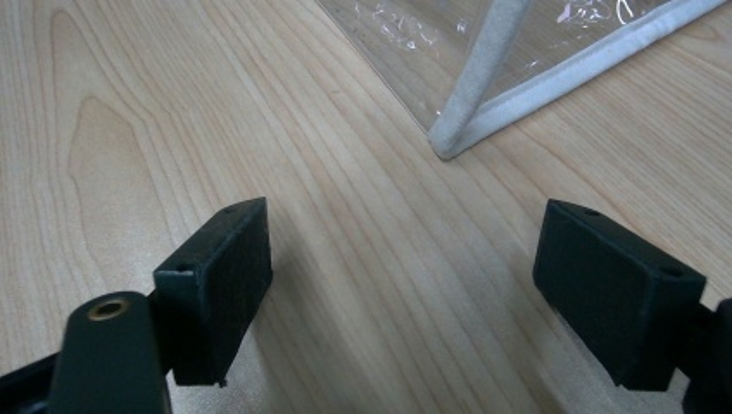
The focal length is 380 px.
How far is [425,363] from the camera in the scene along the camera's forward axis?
0.307 feet

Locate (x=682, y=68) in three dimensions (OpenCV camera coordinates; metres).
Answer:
(0.121, -0.053, 0.142)

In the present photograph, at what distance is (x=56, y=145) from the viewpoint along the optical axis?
126 millimetres

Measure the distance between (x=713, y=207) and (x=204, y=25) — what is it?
7.64 inches

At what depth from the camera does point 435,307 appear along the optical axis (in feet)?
0.328

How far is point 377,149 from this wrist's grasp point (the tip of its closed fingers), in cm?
2.9

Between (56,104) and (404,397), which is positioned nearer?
(404,397)

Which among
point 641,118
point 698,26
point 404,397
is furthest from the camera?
point 698,26

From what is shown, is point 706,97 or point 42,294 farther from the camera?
point 706,97

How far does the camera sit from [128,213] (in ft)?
0.375

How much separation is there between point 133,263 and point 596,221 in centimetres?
11.8

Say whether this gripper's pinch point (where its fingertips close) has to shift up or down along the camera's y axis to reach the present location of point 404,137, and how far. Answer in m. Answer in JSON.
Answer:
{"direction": "up", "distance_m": 0.030}

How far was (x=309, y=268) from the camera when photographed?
106 millimetres

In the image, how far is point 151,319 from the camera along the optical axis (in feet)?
0.184

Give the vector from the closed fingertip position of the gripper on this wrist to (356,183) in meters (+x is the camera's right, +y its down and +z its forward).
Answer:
(-0.012, -0.014, 0.006)

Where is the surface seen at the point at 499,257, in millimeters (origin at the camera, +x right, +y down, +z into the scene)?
(38, 15, 107)

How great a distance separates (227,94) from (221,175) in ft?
0.117

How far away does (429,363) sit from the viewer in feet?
0.307

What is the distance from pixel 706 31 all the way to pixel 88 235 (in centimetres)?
23.8

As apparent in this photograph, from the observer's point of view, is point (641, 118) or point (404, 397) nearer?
point (404, 397)

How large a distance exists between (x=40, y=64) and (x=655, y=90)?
0.233m

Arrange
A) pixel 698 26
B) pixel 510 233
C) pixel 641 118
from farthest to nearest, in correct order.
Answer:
pixel 698 26
pixel 641 118
pixel 510 233

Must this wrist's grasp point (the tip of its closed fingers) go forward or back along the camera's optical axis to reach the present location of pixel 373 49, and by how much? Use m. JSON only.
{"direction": "forward", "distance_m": 0.035}

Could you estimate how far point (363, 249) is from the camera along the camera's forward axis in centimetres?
10.8

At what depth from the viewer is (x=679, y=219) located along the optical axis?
0.112 m

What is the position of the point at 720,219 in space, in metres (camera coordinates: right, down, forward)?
(0.107, 0.004, 0.112)
